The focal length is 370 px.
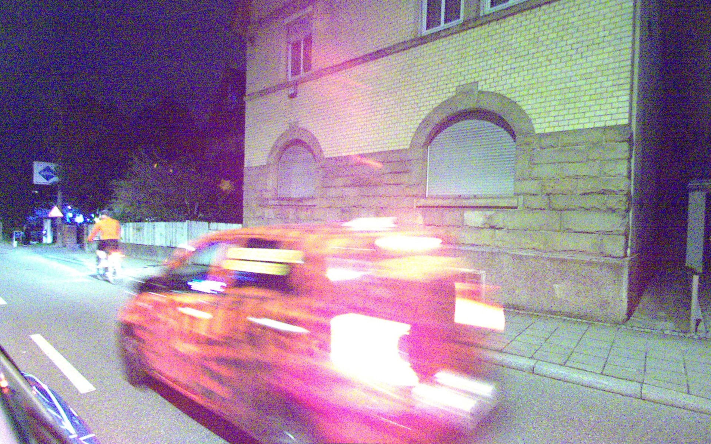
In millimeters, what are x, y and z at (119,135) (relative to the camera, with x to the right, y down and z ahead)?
(-17970, -6457, 28830)

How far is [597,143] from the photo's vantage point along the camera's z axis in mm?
5113

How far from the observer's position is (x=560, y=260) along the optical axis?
5.39 meters

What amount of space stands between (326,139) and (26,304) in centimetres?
686

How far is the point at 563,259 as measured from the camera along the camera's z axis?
212 inches

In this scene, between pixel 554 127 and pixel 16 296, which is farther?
pixel 16 296

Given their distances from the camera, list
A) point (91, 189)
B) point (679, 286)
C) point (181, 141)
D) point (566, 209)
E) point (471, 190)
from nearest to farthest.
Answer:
point (566, 209) < point (471, 190) < point (679, 286) < point (91, 189) < point (181, 141)

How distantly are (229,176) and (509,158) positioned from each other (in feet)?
65.9

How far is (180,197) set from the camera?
688 inches

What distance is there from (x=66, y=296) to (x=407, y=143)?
793cm

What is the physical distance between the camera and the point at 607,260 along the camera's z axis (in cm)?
502

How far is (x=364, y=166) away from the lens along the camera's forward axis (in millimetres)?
7872

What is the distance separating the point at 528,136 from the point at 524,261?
6.26ft

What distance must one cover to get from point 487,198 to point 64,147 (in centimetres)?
3171

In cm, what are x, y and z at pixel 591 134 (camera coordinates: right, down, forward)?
(342, -119, 524)

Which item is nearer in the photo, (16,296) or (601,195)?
(601,195)

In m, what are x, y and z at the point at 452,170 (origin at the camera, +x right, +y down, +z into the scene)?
(1.90, -0.91, 6.84)

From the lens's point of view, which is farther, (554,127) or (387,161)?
(387,161)

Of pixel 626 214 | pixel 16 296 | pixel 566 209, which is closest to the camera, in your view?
pixel 626 214

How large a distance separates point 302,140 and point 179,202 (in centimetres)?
984

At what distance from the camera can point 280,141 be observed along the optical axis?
976cm

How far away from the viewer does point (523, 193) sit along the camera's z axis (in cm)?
581

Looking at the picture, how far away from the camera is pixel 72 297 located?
25.9ft
